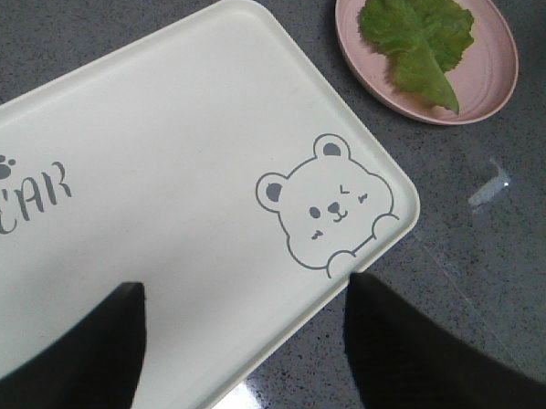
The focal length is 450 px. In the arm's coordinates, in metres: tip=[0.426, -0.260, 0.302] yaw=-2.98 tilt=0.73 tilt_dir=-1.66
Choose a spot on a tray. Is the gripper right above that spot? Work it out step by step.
Tray: pixel (195, 166)
Spot straight below the gripper: (168, 330)
Error right in the picture: about 0.015 m
Error up in the picture: about 0.129 m
Picture right, in the arm's axes = (cos(yaw), sin(yaw)) = (cos(-2.98), sin(-2.98)) = (-0.987, -0.161)
Picture up, in the arm's axes = (-sin(yaw), cos(yaw)) = (0.161, -0.987)
Move = error right * picture right + error up * picture up = 0.015 * (-0.987, -0.161) + 0.129 * (0.161, -0.987) = (0.006, -0.130) m
Goal = tip + move = (0.426, -0.260) + (0.006, -0.130) = (0.432, -0.390) m
Distance to move = sqrt(0.006^2 + (-0.130)^2) = 0.130 m
Lined up (within 0.02 m)? 0.130 >= 0.02, so no
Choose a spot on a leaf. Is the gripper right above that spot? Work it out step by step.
Leaf: pixel (421, 30)
Spot straight below the gripper: (168, 330)
Error right in the picture: about 0.230 m
Error up in the picture: about 0.288 m
Picture right, in the arm's axes = (cos(yaw), sin(yaw)) = (cos(-2.98), sin(-2.98)) = (-0.987, -0.161)
Picture up, in the arm's axes = (-sin(yaw), cos(yaw)) = (0.161, -0.987)
Move = error right * picture right + error up * picture up = 0.230 * (-0.987, -0.161) + 0.288 * (0.161, -0.987) = (-0.181, -0.321) m
Goal = tip + move = (0.426, -0.260) + (-0.181, -0.321) = (0.245, -0.581) m
Distance to move = sqrt((-0.181)^2 + (-0.321)^2) = 0.369 m
Lined up (within 0.02 m)? 0.369 >= 0.02, so no
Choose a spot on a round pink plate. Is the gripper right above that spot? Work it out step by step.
Round pink plate: pixel (484, 79)
Spot straight below the gripper: (168, 330)
Error right in the picture: about 0.306 m
Error up in the picture: about 0.250 m
Picture right, in the arm's axes = (cos(yaw), sin(yaw)) = (cos(-2.98), sin(-2.98)) = (-0.987, -0.161)
Picture up, in the arm's axes = (-sin(yaw), cos(yaw)) = (0.161, -0.987)
Move = error right * picture right + error up * picture up = 0.306 * (-0.987, -0.161) + 0.250 * (0.161, -0.987) = (-0.262, -0.296) m
Goal = tip + move = (0.426, -0.260) + (-0.262, -0.296) = (0.164, -0.556) m
Distance to move = sqrt((-0.262)^2 + (-0.296)^2) = 0.395 m
Lined up (within 0.02 m)? 0.395 >= 0.02, so no
